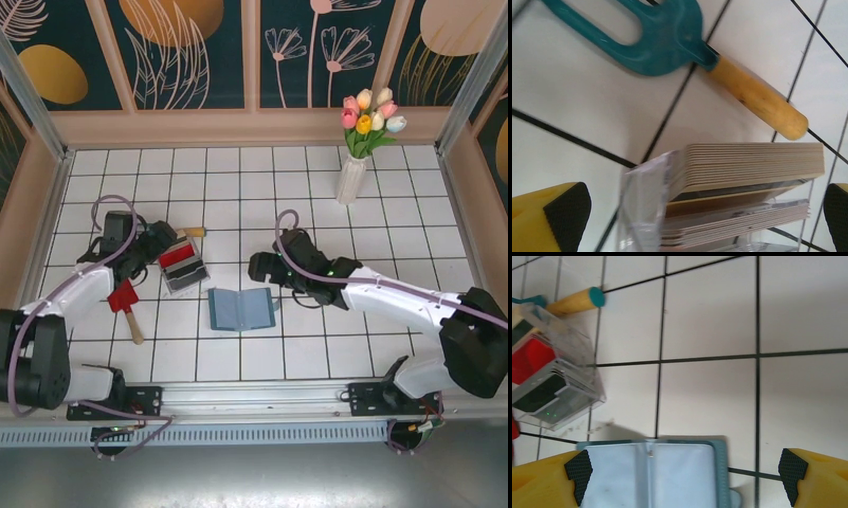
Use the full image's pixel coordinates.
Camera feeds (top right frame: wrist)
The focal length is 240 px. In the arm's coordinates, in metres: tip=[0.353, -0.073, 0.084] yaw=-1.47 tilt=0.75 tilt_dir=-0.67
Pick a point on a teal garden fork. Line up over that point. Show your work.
Teal garden fork: pixel (656, 37)
Where the gripper would land: (704, 193)
Gap right in the picture ≈ 0.005 m (as if seen from straight overhead; perspective puts the point's pixel left of the landing spot)
Gap up in the picture ≈ 0.081 m
Picture right, in the arm's axes = (cos(yaw), sin(yaw)) = (cos(-1.47), sin(-1.47)) = (0.101, -0.995)
Picture up, in the arm's axes = (-sin(yaw), cos(yaw)) = (0.995, 0.101)
Move = gap right * picture right + gap up * picture up = 0.005 * (0.101, -0.995) + 0.081 * (0.995, 0.101) = (0.081, 0.003) m
Target = tip + move = (0.353, -0.073) + (0.081, 0.003) = (0.434, -0.070) m
Length of the move = sqrt(0.081^2 + 0.003^2) = 0.081 m
Already lined up (within 0.02 m)? 0.081 >= 0.02, so no
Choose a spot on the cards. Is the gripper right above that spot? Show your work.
Cards: pixel (753, 163)
Where the gripper would land: (704, 193)
Gap right in the picture ≈ 0.024 m
Gap up in the picture ≈ 0.011 m
Picture right, in the arm's axes = (cos(yaw), sin(yaw)) = (cos(-1.47), sin(-1.47)) = (0.101, -0.995)
Picture up, in the arm's axes = (-sin(yaw), cos(yaw)) = (0.995, 0.101)
Move = gap right * picture right + gap up * picture up = 0.024 * (0.101, -0.995) + 0.011 * (0.995, 0.101) = (0.013, -0.023) m
Target = tip + move = (0.353, -0.073) + (0.013, -0.023) = (0.366, -0.096) m
Length of the move = sqrt(0.013^2 + (-0.023)^2) = 0.026 m
Lined up (within 0.02 m)? 0.026 >= 0.02, so no
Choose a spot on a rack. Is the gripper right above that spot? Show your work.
Rack: pixel (640, 203)
Where the gripper would land: (704, 193)
Gap right in the picture ≈ -0.011 m
Gap up in the picture ≈ -0.014 m
Picture right, in the arm's axes = (cos(yaw), sin(yaw)) = (cos(-1.47), sin(-1.47)) = (0.101, -0.995)
Picture up, in the arm's axes = (-sin(yaw), cos(yaw)) = (0.995, 0.101)
Move = gap right * picture right + gap up * picture up = -0.011 * (0.101, -0.995) + (-0.014) * (0.995, 0.101) = (-0.015, 0.010) m
Target = tip + move = (0.353, -0.073) + (-0.015, 0.010) = (0.338, -0.063) m
Length of the move = sqrt((-0.015)^2 + 0.010^2) = 0.018 m
Lined up (within 0.02 m)? 0.018 < 0.02, so yes
